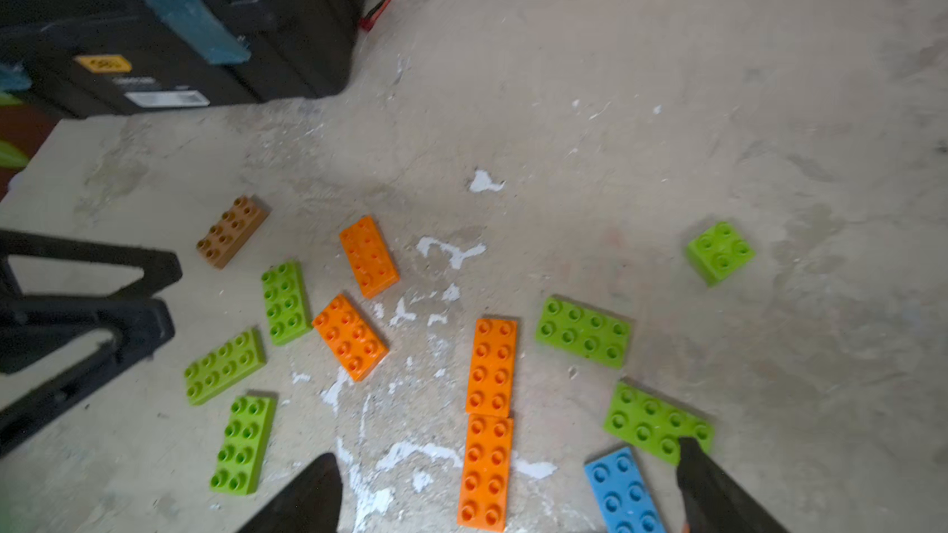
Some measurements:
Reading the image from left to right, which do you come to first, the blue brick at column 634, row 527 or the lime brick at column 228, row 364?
the lime brick
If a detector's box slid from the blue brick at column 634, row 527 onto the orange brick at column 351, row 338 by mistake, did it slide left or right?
left
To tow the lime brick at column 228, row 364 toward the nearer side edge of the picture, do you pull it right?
no
